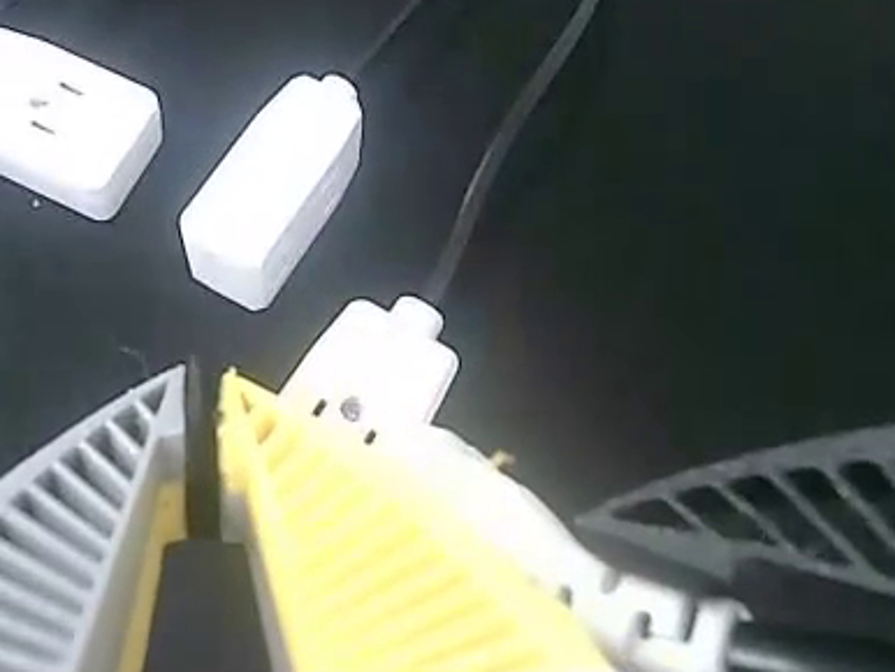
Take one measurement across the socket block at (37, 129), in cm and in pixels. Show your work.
Physical size ≈ 3.3 cm
Opposite edges: (12, 182), (73, 54)
Apparent size = √((73 − 12)² + (182 − 54)²) = 142 px
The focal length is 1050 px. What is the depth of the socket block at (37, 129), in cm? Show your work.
Depth = focal length × physical size / apparent size = 1050 × 3.3 / 142 = 24.4 cm
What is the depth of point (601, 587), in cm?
9.8
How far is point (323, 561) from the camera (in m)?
0.09
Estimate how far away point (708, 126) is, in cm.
27.4
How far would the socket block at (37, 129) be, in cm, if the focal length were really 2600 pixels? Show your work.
Depth = focal length × physical size / apparent size = 2600 × 3.3 / 142 = 60.4 cm
